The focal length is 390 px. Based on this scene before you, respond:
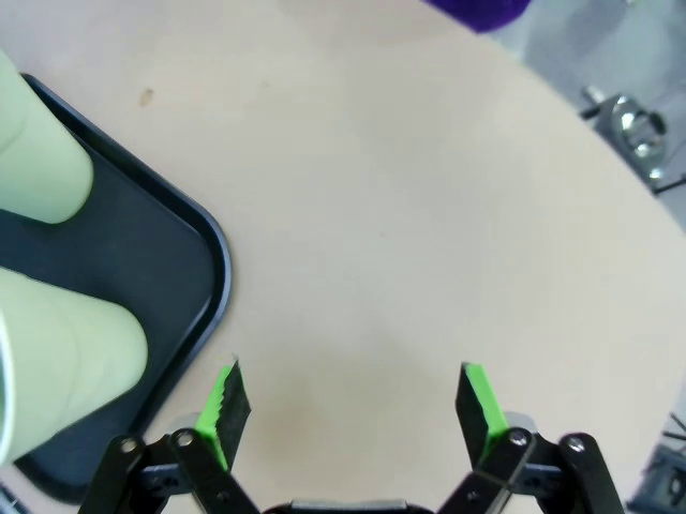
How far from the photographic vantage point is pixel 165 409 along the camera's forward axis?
23.7 centimetres

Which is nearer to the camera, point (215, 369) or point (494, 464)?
point (494, 464)

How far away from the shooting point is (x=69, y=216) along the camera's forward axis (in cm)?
23.6

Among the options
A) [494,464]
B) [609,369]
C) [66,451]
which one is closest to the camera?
[494,464]

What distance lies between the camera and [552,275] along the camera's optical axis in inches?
11.29

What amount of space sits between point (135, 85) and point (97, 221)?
0.118 metres

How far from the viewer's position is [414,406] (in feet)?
0.853

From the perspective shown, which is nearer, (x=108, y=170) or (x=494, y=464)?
(x=494, y=464)

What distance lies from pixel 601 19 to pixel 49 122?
2456 mm

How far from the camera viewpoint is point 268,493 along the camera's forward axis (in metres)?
0.239

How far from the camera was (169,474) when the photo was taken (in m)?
0.083

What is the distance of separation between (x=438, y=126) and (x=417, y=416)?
8.66 inches

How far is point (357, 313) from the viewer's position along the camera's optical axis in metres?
0.263

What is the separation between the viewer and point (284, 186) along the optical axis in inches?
10.52

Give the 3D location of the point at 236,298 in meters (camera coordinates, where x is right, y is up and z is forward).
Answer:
(-0.076, -0.021, 0.254)

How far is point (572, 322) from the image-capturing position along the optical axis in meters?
0.284

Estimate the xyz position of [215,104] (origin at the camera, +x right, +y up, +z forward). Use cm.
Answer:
(-10.2, 12.4, 26.8)

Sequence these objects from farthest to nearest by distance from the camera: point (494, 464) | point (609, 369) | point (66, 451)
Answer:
point (609, 369)
point (66, 451)
point (494, 464)

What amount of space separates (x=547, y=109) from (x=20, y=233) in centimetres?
46.5

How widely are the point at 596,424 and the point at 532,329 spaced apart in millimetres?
120

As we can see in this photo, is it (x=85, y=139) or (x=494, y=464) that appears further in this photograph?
(x=85, y=139)

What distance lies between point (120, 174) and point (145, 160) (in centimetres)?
2.1

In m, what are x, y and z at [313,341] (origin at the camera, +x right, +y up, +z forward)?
(-0.024, -0.050, 0.257)
